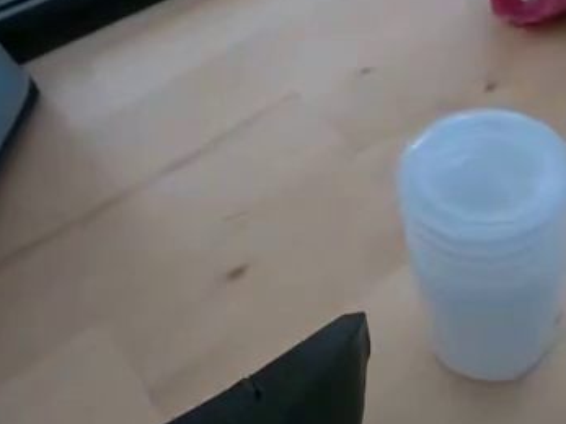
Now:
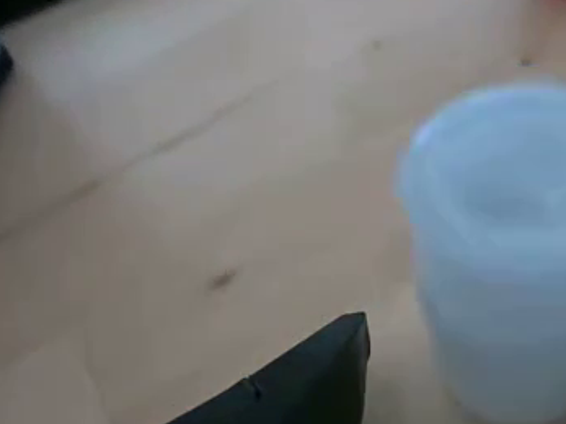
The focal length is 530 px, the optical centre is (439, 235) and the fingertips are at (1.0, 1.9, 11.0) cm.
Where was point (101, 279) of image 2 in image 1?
[128, 278]
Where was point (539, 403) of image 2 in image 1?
[506, 358]
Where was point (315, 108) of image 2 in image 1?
[310, 129]
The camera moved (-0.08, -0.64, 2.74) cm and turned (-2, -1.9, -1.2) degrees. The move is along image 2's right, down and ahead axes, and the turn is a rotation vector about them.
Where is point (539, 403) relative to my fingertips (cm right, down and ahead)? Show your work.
Same point in image 1: (506, 358)
Lens distortion: small
Without the rotation = (506, 358) rotated by (2, 1.9, 1.2) degrees = (521, 341)
Shift in y = 341 - 403 = -62 px
Pixels from centre = 341 - 235 = 106 px
Depth = (focal length * move down - pixels from centre * move ahead) / shift = (530 * (-0.64) - 106 * 2.74) / (-62) = (-339.2 - 290.44) / (-62) = -629.64 / (-62) = 10.2 cm
Right of the camera = (x - centre x) * depth / focal length = (539 - 439) * 10.2 / 530 = 1.9 cm
Down from the camera = (y - centre y) * depth / focal length = (403 - 235) * 10.2 / 530 = 3.2 cm
From the fingertips = (right, down, depth) - fingertips = (1.9, 3.2, 10.2) - (1.0, 1.9, 11.0) = (0.9, 1.3, -0.8) cm
If I closed now, would that point be between the fingertips? yes
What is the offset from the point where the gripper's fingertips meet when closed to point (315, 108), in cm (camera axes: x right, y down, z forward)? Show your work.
Same point in image 1: (310, 129)
Lens distortion: small
Without the rotation = (310, 129) rotated by (2, 1.9, 1.2) degrees = (330, 108)
Shift in x = 330 - 315 = 15 px
Pixels from centre = 330 - 439 = -109 px
Depth = (focal length * move right - pixels from centre * move ahead) / shift = (530 * (-0.08) - (-109) * 2.74) / 15 = (-42.4 - (-298.66)) / 15 = 256.26 / 15 = 17.1 cm
Right of the camera = (x - centre x) * depth / focal length = (315 - 439) * 17.1 / 530 = -4.0 cm
Down from the camera = (y - centre y) * depth / focal length = (108 - 235) * 17.1 / 530 = -4.1 cm
From the fingertips = (right, down, depth) - fingertips = (-4.0, -4.1, 17.1) - (1.0, 1.9, 11.0) = (-5.0, -6.0, 6.1) cm
If I closed now, would that point be between the fingertips? no
